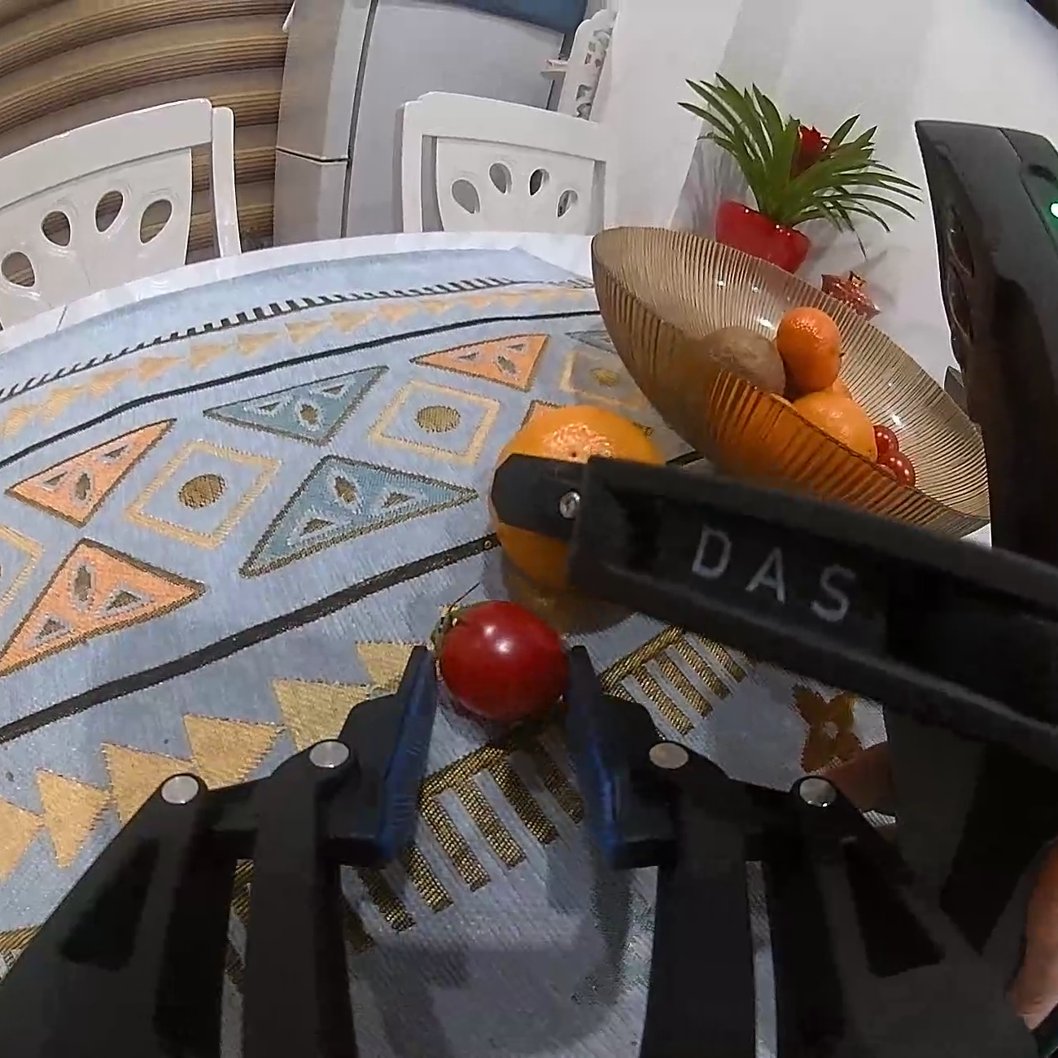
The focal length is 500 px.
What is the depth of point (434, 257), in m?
0.39
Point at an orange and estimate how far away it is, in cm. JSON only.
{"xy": [806, 332], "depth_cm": 19.4}
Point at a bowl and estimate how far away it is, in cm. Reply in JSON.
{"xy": [666, 288], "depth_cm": 29.2}
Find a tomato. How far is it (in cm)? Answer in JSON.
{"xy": [503, 662], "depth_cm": 11.3}
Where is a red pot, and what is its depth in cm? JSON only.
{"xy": [738, 225], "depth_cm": 56.9}
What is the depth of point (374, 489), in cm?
17.7
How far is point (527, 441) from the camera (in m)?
0.14
